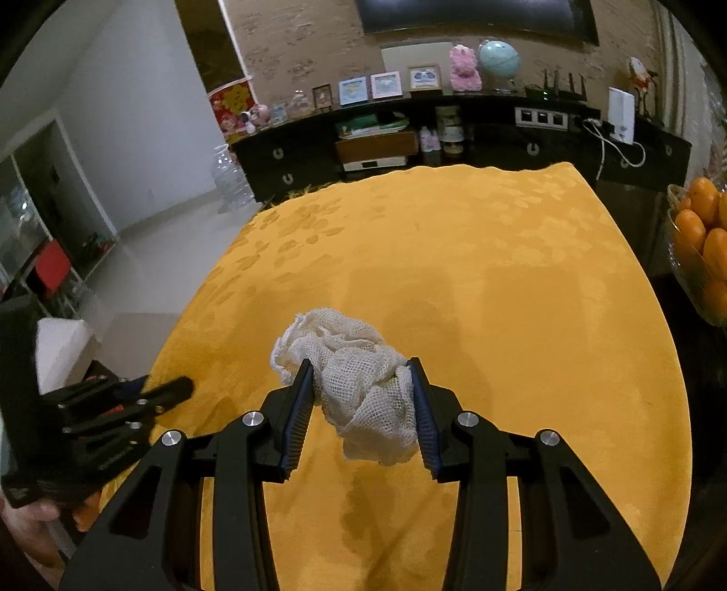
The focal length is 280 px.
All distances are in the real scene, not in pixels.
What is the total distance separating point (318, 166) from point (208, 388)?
1.183 metres

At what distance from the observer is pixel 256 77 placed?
118.6 cm

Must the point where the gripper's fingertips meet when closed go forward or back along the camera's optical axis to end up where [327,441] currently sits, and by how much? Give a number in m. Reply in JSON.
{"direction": "forward", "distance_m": 0.042}

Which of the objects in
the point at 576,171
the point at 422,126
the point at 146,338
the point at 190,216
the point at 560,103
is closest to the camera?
the point at 576,171

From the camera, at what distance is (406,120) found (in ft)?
3.381

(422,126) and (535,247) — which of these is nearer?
(535,247)

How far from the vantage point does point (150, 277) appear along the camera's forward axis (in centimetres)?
136.6

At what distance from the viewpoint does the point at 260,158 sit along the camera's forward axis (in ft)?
3.820

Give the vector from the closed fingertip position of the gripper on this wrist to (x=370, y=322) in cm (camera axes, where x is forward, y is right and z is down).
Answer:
(10.6, 0.6, -1.7)

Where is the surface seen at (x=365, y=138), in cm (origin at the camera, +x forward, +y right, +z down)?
(107.5, 1.9, -69.6)

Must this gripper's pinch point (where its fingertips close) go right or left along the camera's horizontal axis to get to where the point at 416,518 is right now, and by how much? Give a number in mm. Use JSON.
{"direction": "right", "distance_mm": 31}

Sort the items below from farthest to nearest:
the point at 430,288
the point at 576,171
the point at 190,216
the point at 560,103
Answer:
the point at 190,216
the point at 560,103
the point at 576,171
the point at 430,288

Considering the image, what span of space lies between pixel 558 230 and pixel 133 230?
361.2cm

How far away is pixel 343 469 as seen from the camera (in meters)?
0.155

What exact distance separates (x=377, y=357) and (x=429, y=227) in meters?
0.237

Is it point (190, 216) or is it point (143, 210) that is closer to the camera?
point (190, 216)

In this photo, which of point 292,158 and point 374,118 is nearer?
point 374,118

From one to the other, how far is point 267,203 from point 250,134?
39.5cm

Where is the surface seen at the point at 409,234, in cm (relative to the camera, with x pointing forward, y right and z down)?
(30.8, 5.4, -7.3)

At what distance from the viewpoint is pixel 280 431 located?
72 millimetres

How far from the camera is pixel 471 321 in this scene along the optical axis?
211 mm

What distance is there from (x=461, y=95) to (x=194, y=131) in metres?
1.787

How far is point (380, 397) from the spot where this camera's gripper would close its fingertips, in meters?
0.031

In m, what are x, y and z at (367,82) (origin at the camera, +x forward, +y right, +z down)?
(0.915, 0.024, -0.910)

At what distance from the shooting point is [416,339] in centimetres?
21.3

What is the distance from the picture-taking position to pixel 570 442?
123 millimetres

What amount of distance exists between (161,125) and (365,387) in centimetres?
249.2
